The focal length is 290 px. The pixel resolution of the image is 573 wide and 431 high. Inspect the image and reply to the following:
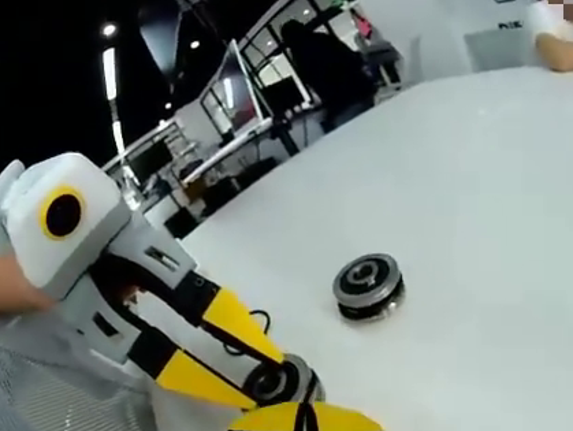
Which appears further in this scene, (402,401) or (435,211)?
(435,211)

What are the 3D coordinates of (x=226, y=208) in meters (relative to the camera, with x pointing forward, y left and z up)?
(0.594, 0.125, 0.016)

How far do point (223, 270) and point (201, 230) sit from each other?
246 millimetres

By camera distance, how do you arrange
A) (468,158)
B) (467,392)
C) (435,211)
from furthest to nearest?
(468,158) → (435,211) → (467,392)

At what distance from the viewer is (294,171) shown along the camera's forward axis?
56.8cm

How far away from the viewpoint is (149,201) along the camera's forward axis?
132.43 inches

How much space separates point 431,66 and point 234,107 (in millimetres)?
1799

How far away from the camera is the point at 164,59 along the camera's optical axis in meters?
0.77

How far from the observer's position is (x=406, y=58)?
6.407 feet

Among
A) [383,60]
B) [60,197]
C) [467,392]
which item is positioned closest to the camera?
[467,392]

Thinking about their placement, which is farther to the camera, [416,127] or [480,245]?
[416,127]

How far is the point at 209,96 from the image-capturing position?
4.60 m

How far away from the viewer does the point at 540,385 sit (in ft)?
0.22

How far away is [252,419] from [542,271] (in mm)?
160

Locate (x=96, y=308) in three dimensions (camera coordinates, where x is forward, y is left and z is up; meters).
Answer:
(0.128, 0.106, -0.046)

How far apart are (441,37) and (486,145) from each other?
6.739ft

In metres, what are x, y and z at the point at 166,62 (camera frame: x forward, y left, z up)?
(0.771, 0.381, 0.495)

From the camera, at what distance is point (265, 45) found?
3.79 metres

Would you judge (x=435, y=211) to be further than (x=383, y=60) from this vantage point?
No

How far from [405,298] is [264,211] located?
304 mm

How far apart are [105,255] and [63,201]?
47 mm

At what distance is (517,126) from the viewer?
27.2 cm

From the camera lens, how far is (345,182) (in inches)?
14.54
